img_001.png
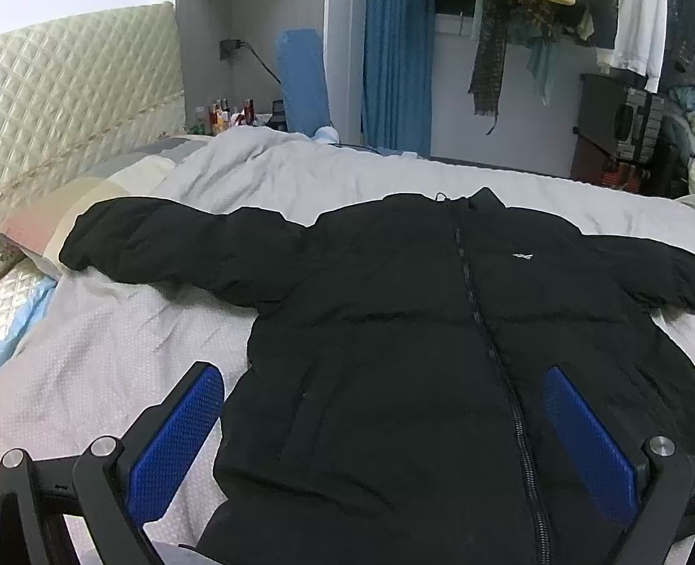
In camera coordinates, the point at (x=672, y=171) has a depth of 1.378 m.
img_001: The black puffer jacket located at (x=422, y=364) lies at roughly 0.406 m from the camera.
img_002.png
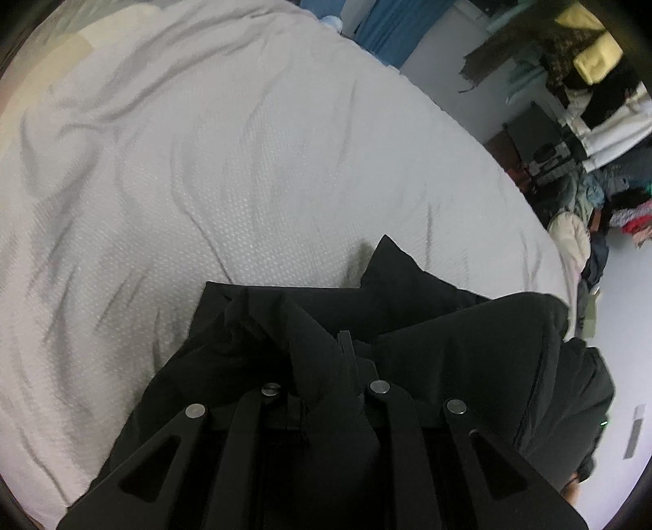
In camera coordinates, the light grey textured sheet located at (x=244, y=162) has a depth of 0.306 m.
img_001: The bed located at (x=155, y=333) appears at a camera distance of 0.456 m.
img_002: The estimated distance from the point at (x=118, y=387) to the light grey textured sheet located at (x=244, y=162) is 0.321 m.
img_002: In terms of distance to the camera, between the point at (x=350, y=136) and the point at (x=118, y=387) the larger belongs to the point at (x=350, y=136).
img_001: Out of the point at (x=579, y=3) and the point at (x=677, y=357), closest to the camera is the point at (x=677, y=357).
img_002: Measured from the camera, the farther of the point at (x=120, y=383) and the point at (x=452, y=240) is the point at (x=452, y=240).
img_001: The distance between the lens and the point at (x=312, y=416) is 0.348 m.
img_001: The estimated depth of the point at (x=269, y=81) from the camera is 1.467 m.
